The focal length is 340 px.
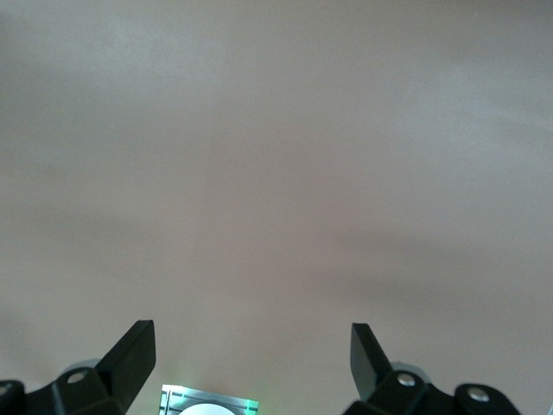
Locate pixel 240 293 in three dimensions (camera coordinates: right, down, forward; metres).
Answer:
(-0.070, 0.155, 0.612)

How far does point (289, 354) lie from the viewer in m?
0.640

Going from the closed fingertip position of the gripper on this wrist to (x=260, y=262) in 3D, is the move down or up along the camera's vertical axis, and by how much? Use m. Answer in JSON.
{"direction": "down", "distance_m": 0.036}

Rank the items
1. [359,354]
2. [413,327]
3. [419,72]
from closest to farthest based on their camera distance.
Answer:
[359,354] < [419,72] < [413,327]

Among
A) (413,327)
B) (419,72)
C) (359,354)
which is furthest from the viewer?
(413,327)

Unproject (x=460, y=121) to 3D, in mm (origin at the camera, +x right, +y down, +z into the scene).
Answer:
(295, -141, 537)

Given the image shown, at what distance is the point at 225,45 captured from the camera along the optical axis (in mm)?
518

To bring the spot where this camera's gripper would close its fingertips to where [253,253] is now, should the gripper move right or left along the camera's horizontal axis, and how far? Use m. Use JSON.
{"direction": "left", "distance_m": 0.034}

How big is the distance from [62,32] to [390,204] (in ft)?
1.951

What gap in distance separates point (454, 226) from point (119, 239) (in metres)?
0.588

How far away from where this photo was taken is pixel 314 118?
0.540m

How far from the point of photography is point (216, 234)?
58.8 centimetres

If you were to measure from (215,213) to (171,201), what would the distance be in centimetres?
7.8

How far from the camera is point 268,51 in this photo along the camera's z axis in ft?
1.701

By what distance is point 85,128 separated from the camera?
55.0 centimetres

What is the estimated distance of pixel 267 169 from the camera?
1.839 ft

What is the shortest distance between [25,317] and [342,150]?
0.667 m

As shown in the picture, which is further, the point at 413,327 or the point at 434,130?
the point at 413,327

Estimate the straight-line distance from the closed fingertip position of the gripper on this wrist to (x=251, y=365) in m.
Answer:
0.543

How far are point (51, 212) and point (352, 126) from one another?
1.771ft

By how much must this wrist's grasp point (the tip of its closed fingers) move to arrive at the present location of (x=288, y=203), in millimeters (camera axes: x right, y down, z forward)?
(27, -69, 409)

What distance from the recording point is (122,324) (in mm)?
632

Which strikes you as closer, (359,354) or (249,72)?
(359,354)

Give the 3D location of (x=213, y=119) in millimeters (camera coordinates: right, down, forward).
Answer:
(-105, -145, 544)

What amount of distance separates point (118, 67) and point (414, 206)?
53.5 centimetres

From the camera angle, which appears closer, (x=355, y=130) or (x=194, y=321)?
(x=355, y=130)

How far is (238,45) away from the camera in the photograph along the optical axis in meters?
0.517
